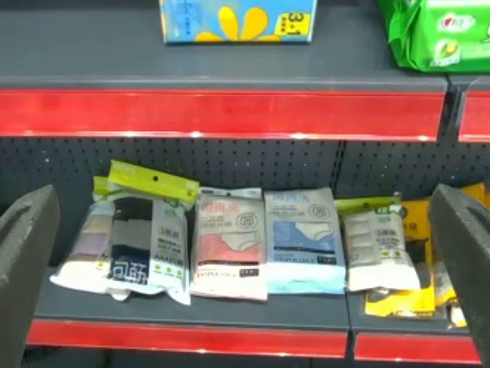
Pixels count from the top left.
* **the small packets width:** 11.1 centimeters
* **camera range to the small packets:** 78.1 centimeters
